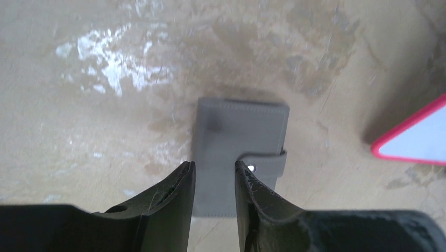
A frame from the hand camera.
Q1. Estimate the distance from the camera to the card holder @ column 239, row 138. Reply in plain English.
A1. That's 0.188 m.

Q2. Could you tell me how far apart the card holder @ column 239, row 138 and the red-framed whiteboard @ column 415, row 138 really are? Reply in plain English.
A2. Around 0.154 m, point to point.

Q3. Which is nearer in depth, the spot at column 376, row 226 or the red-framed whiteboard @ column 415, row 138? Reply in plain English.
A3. The nearer one is the spot at column 376, row 226.

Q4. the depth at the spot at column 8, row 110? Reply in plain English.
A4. Roughly 0.155 m from the viewpoint.

